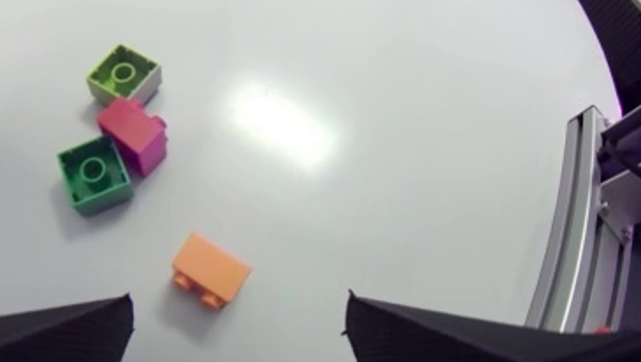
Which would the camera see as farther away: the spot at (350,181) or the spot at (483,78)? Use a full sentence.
Of the spot at (350,181) and the spot at (483,78), the one with the larger depth is the spot at (483,78).
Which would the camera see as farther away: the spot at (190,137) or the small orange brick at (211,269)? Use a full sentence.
Of the spot at (190,137) and the small orange brick at (211,269), the one with the larger depth is the spot at (190,137).
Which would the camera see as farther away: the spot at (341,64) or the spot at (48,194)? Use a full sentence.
Of the spot at (341,64) and the spot at (48,194), the one with the larger depth is the spot at (341,64).
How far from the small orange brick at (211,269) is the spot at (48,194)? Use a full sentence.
The distance of the spot at (48,194) from the small orange brick at (211,269) is about 106 mm.
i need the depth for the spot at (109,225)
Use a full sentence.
The z-distance from the camera to the spot at (109,225) is 186 mm.
